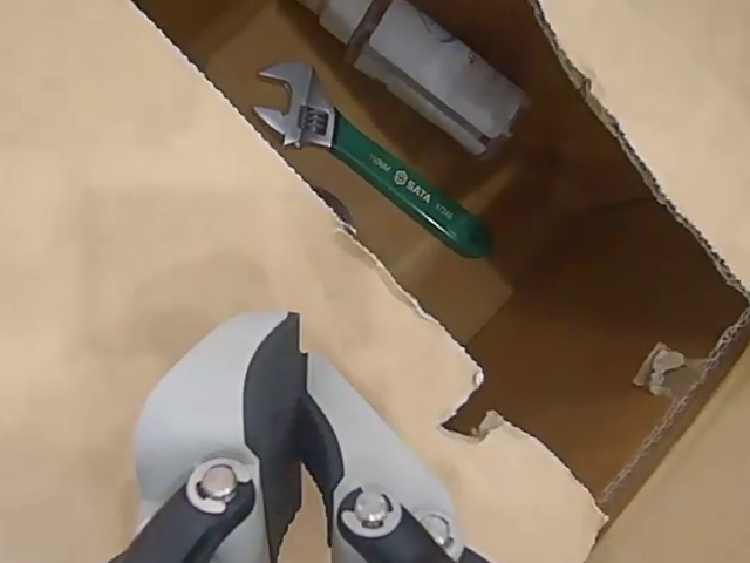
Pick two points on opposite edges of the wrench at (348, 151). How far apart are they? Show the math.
Real span: about 14.9 cm
Edge pixels: (260, 73), (464, 256)
Apparent span = sqrt((464 - 260)^2 + (256 - 73)^2) = 274 px
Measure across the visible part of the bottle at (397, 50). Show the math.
Real span: about 3.8 cm
Edge pixels: (376, 79), (425, 14)
Apparent span = sqrt((425 - 376)^2 + (79 - 14)^2) = 81 px
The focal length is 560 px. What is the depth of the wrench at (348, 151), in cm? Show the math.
Distance from the camera = focal length * real span / apparent span = 560 * 14.9 / 274 = 30.5 cm
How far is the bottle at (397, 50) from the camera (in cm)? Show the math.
Distance from the camera = focal length * real span / apparent span = 560 * 3.8 / 81 = 26.3 cm
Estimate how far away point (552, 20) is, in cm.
15.2
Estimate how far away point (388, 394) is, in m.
0.15
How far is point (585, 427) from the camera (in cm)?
20.1
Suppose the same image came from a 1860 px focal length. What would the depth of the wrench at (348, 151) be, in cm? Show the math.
Distance from the camera = focal length * real span / apparent span = 1860 * 14.9 / 274 = 101.1 cm
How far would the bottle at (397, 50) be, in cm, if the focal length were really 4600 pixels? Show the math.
Distance from the camera = focal length * real span / apparent span = 4600 * 3.8 / 81 = 215.8 cm
